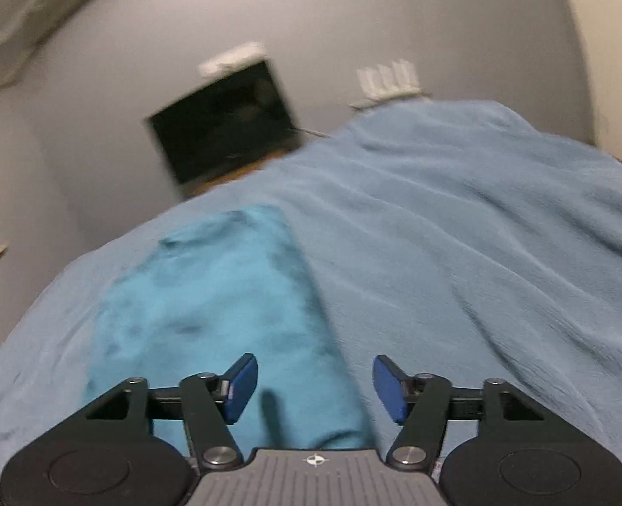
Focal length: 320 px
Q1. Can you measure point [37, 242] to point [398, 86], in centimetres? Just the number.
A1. 247

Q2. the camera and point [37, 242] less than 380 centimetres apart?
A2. yes

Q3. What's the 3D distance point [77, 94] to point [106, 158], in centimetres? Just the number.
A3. 57

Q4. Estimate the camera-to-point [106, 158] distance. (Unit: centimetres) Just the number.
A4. 186

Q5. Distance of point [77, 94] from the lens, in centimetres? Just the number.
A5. 163

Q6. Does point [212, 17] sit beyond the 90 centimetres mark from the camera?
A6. yes

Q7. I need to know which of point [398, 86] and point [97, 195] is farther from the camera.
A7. point [97, 195]

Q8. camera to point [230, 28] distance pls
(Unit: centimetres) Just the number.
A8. 155

